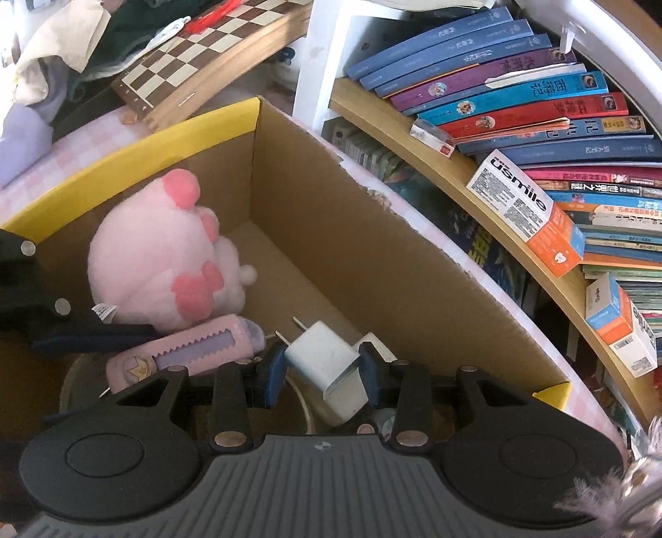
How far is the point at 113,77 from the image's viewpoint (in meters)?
0.286

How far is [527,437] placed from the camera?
0.048 m

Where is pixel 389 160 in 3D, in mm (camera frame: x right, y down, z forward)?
(89, -150, 377)

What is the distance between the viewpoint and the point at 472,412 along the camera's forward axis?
0.063 metres

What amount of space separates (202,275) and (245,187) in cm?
10.8

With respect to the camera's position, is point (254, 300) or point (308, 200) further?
point (254, 300)

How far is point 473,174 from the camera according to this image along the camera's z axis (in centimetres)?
29.9

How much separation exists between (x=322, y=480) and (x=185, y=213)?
0.416 ft

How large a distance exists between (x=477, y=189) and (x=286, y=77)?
0.326 m

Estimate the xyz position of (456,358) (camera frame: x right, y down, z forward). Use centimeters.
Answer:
(7.3, 4.5, 15.2)

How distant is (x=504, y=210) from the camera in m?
0.268

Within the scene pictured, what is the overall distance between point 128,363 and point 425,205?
375mm

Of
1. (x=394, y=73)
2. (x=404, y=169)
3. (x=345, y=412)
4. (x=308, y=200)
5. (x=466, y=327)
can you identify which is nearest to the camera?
(x=466, y=327)

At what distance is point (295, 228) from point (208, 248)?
0.252ft

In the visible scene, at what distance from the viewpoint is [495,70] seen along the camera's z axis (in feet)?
0.752

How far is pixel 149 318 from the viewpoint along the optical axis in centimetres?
11.7

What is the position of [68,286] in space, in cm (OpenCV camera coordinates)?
(-15.5, 0.7, 14.3)

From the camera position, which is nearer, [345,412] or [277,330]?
[345,412]

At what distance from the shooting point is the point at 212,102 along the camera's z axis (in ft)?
1.112

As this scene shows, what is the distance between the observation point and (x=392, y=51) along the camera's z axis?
29.6cm

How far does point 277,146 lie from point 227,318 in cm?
10.6

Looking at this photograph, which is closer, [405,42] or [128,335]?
[128,335]

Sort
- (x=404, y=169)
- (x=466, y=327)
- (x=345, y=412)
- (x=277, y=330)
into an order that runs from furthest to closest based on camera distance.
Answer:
1. (x=404, y=169)
2. (x=277, y=330)
3. (x=345, y=412)
4. (x=466, y=327)
